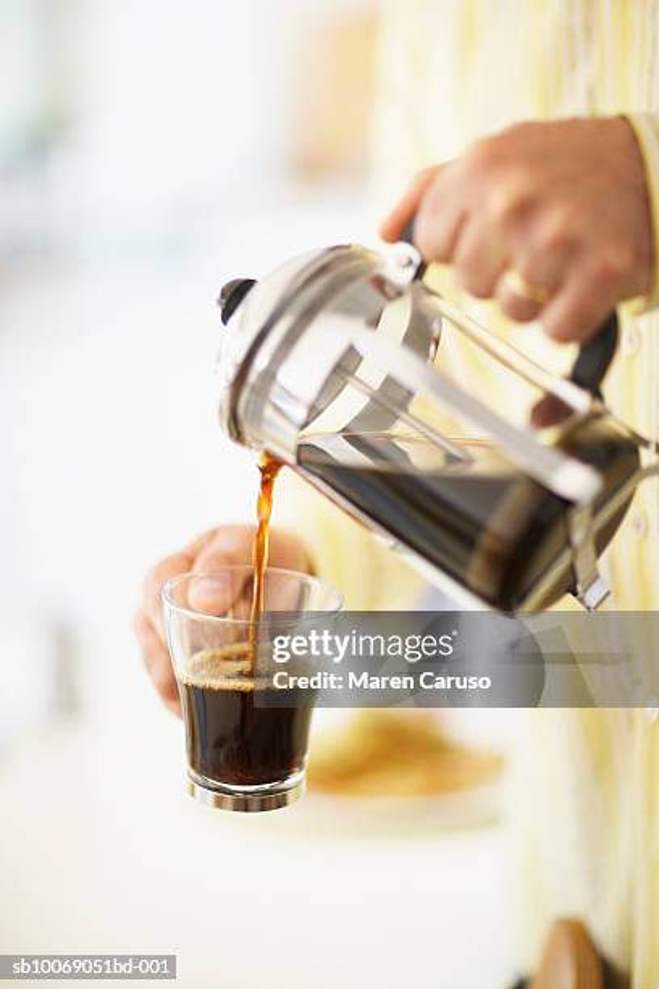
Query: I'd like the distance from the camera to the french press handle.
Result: Estimated at 70.2 centimeters.
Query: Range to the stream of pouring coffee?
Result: The stream of pouring coffee sits about 78.9 centimeters away.
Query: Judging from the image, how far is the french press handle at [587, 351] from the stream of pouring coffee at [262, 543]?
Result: Just about 17.1 centimeters.
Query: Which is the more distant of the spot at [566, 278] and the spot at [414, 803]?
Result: The spot at [414, 803].
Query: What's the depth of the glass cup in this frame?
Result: Around 76.6 centimeters.
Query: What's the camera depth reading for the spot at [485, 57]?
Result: Its depth is about 103.4 centimeters.
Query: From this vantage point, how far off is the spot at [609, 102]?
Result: The depth is 90.1 centimeters.
